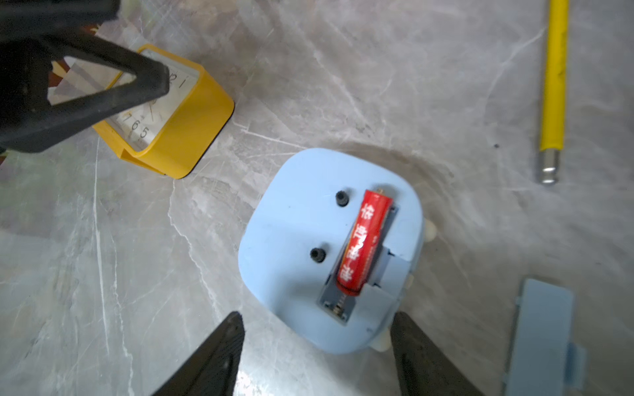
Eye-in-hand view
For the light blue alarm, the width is 9cm.
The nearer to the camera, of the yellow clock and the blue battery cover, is the blue battery cover.
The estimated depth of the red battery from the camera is 10cm.
